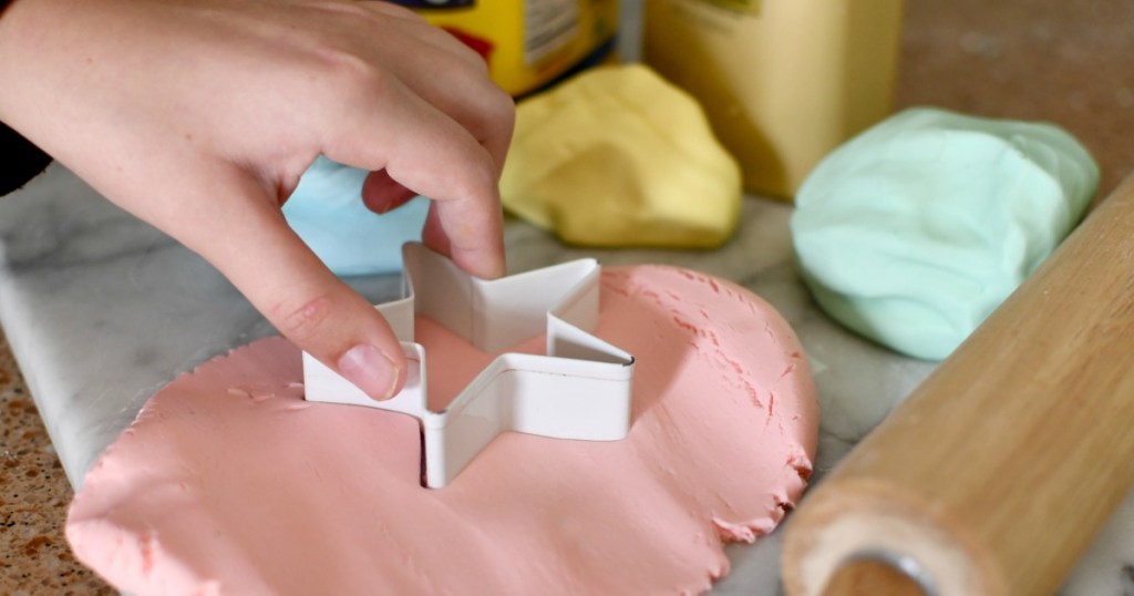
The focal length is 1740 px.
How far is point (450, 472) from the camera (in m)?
0.396
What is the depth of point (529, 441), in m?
0.411
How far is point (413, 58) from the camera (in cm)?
43.5
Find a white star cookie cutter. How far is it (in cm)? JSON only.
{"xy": [512, 377], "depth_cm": 40.5}
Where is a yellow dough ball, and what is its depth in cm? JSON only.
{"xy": [620, 165], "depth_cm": 50.3}
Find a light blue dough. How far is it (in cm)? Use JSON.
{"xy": [935, 222], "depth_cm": 45.8}
